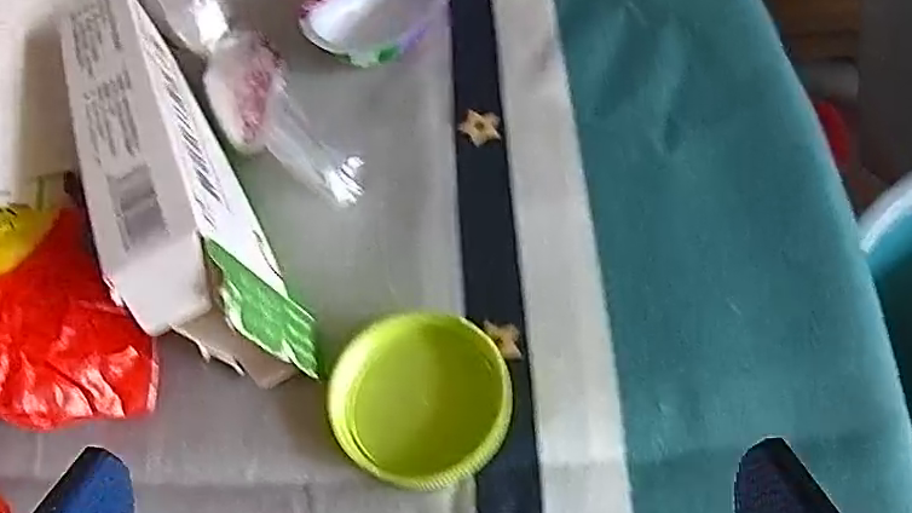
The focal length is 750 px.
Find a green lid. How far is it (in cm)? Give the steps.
Position in the image: (422, 397)
Opposite edges: (325, 401), (513, 401)
Span in the image = 513 − 325 = 188 px
True span ≈ 5.9 cm
Distance = focal length × true span ÷ span in the image = 750 × 5.9 ÷ 188 = 23.5 cm
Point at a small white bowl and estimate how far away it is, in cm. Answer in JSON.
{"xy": [380, 7], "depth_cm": 32.3}
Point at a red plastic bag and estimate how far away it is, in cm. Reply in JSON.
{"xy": [6, 338], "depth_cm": 22.2}
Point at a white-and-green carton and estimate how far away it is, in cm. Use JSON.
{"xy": [163, 180], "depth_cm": 21.0}
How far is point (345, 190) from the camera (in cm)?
28.3
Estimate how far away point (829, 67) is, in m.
0.713
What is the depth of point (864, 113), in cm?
55.2
